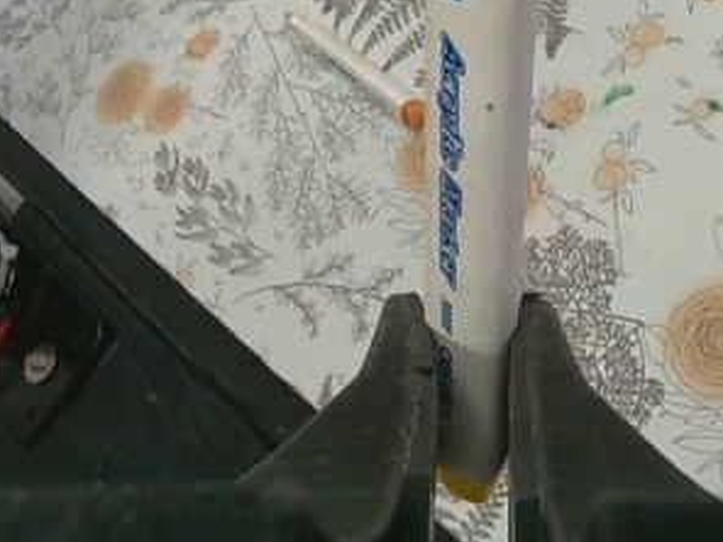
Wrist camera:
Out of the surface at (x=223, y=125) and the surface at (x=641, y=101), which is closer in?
surface at (x=641, y=101)
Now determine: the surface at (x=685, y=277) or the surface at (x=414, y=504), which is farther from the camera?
surface at (x=685, y=277)
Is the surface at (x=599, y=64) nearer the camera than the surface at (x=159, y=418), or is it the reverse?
surface at (x=599, y=64)
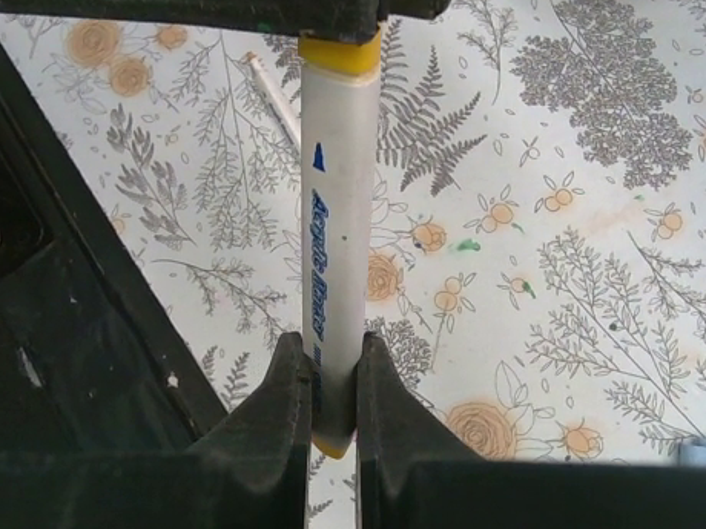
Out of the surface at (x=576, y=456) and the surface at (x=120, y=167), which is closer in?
surface at (x=576, y=456)
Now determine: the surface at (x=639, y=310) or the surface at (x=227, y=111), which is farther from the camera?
surface at (x=227, y=111)
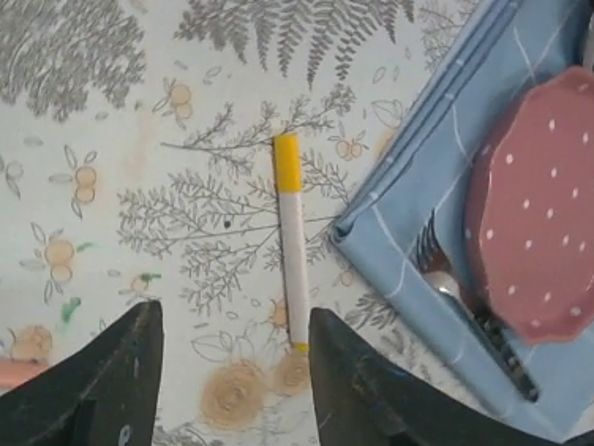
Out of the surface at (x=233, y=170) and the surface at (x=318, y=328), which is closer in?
surface at (x=318, y=328)
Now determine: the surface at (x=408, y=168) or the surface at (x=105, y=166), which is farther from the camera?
surface at (x=408, y=168)
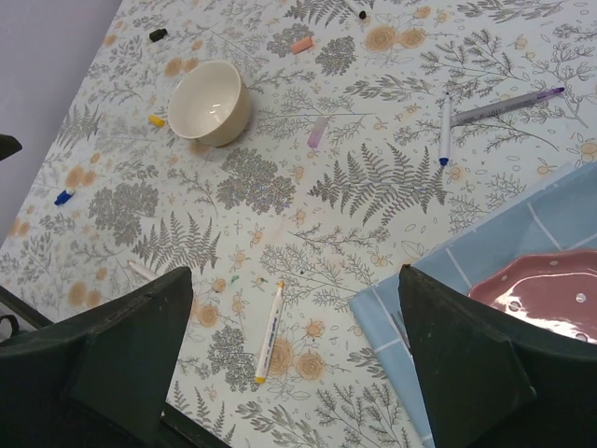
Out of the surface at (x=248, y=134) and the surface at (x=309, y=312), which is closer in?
surface at (x=309, y=312)
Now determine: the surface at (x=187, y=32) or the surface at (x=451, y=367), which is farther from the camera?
surface at (x=187, y=32)
